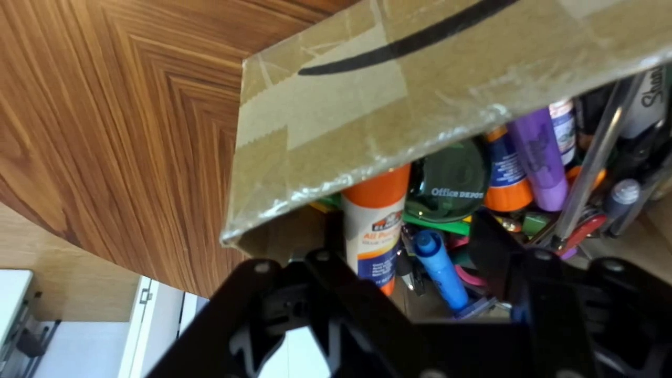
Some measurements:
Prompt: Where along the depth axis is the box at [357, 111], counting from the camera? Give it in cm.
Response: ~13.3 cm

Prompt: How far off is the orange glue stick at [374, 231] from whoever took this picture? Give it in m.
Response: ~0.161 m

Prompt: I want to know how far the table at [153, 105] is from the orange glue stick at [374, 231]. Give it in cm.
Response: ~14.2 cm

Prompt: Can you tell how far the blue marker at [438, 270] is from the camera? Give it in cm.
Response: ~24.0 cm

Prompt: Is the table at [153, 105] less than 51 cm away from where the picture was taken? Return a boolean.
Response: True

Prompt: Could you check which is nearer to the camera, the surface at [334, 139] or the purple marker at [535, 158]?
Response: The surface at [334, 139]

